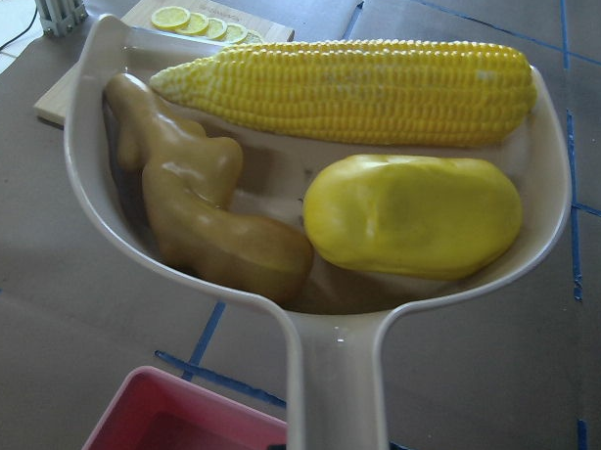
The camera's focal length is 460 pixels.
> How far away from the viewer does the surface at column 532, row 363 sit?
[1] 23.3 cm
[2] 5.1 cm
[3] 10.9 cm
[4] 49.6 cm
[4] 49.6 cm
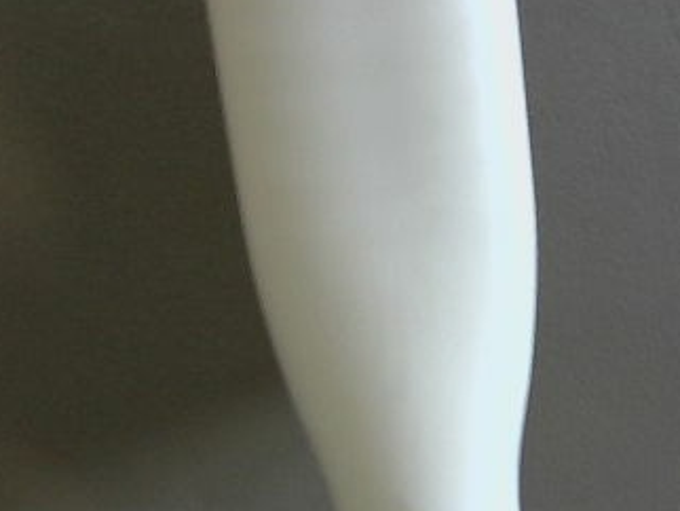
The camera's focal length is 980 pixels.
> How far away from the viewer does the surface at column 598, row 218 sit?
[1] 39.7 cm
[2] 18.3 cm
[2] 18.3 cm
